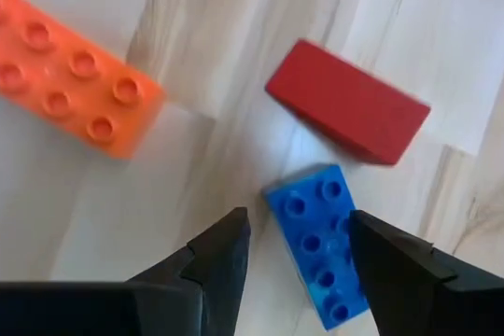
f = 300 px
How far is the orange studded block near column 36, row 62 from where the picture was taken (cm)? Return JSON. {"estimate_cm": 10.4}
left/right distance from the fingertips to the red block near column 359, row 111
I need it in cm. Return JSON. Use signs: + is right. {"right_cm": 2.6}
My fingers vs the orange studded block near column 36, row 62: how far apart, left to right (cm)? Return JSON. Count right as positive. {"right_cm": -9.3}
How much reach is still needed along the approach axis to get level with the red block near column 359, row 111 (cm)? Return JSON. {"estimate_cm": 3.6}
